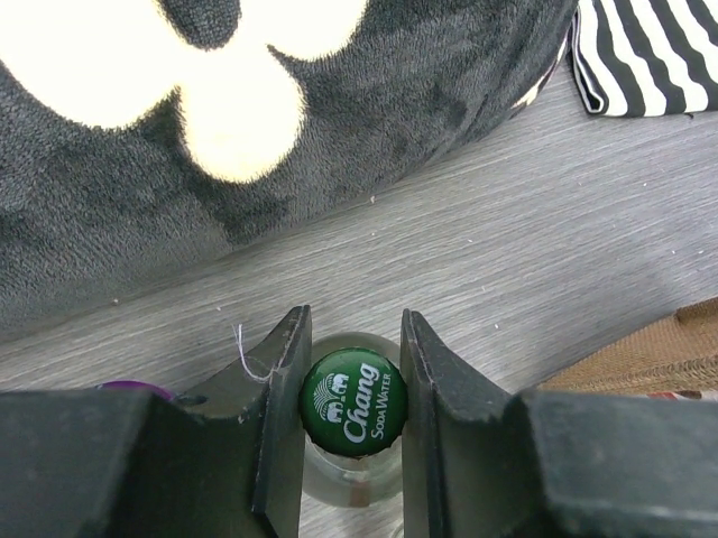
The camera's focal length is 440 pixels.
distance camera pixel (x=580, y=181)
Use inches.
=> 13.3
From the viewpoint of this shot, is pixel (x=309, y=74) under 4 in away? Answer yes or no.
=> No
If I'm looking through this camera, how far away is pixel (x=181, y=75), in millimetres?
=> 128
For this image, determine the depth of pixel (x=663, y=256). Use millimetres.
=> 319
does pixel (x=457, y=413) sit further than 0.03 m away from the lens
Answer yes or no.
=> Yes
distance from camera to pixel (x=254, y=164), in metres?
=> 0.163
